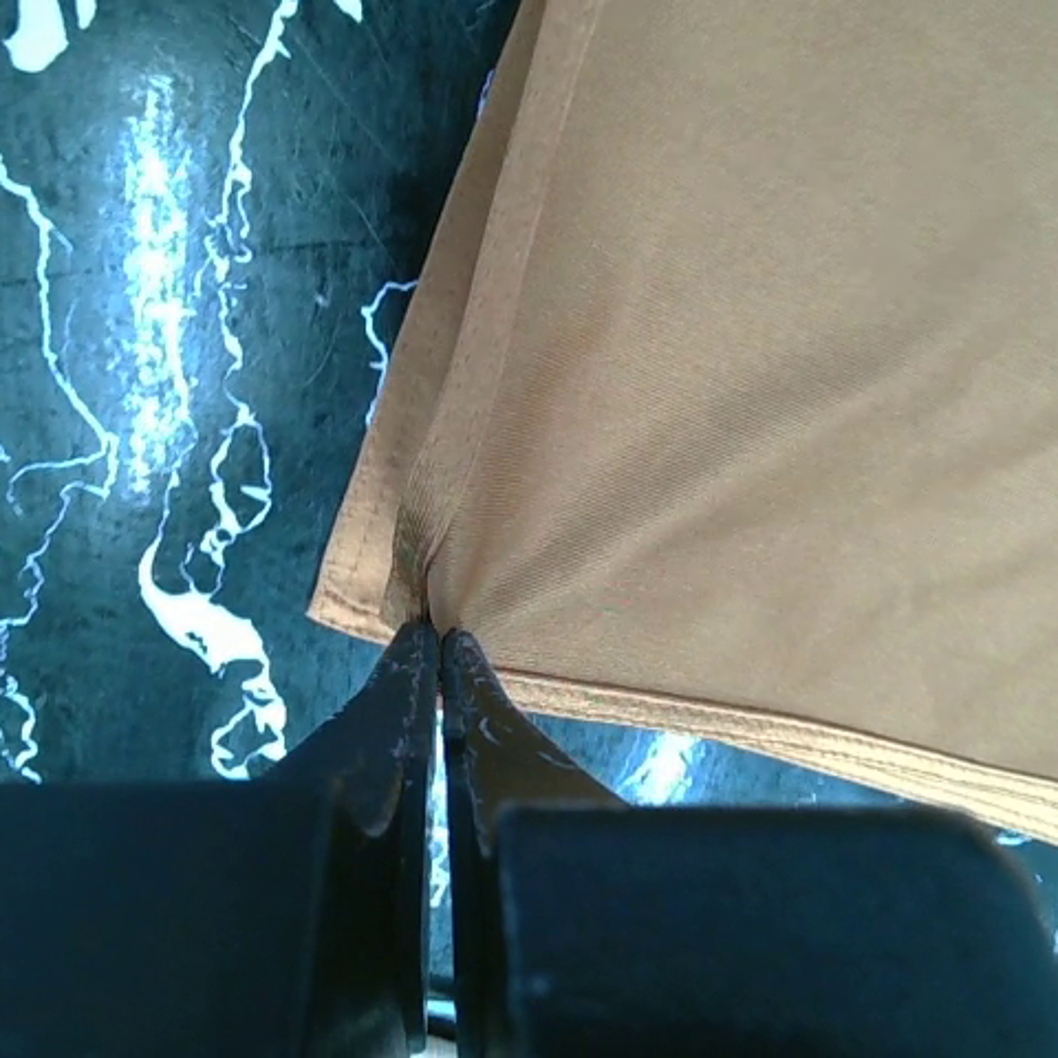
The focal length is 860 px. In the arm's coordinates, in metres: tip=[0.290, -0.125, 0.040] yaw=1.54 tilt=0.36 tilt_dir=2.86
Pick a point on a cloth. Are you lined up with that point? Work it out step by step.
Cloth: at (765, 439)
Going straight down, the gripper lands at: (438, 587)
Error right in the image ≈ 0.063 m
Error up in the image ≈ 0.026 m
Image right, in the arm's axes = (cos(yaw), sin(yaw)) = (cos(1.54), sin(1.54)) = (0.031, 1.000)
Image up, in the arm's axes = (-sin(yaw), cos(yaw)) = (-1.000, 0.031)
Move = error right × image right + error up × image up = 0.063 × (0.031, 1.000) + 0.026 × (-1.000, 0.031) = (-0.024, 0.064) m
Target = tip + move = (0.290, -0.125) + (-0.024, 0.064) = (0.266, -0.061) m
Distance to move = √((-0.024)² + 0.064²) = 0.068 m
Lined up (within 0.02 m)? 0.068 ≥ 0.02, so no
